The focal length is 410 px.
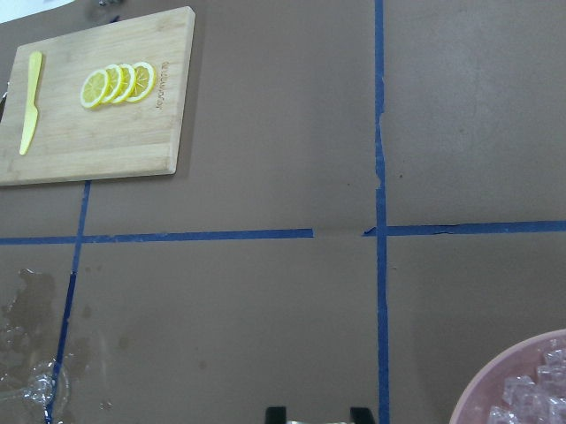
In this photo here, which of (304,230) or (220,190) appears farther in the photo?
(220,190)

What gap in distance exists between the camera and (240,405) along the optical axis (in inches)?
16.58

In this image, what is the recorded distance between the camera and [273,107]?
1.634 feet

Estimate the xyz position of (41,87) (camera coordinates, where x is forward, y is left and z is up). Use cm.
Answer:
(62.6, 37.3, 19.0)

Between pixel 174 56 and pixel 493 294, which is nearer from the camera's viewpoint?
pixel 493 294

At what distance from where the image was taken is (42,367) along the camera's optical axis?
51.4 cm

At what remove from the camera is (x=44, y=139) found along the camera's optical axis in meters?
0.594

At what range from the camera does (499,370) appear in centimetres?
29.5

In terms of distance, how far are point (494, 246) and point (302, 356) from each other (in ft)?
0.699

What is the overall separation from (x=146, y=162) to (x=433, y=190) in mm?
346

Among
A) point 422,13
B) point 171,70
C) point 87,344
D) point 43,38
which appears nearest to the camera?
point 422,13

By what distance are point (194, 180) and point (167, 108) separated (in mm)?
106

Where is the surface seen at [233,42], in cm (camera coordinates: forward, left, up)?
(54.5, 6.8, 22.4)

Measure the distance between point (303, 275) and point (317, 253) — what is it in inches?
1.07

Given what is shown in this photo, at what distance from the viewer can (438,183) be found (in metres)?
0.411

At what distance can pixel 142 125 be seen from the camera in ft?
1.762

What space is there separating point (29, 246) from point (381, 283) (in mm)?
486

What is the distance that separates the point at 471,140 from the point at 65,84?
0.564 meters

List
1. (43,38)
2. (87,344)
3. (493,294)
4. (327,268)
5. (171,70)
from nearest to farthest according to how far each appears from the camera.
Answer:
(493,294)
(327,268)
(87,344)
(171,70)
(43,38)

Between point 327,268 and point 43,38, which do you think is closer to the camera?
point 327,268

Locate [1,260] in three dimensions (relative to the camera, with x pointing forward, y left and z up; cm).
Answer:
(58.7, 40.7, -7.1)

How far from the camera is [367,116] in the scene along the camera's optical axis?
17.88 inches

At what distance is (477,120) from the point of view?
1.355ft
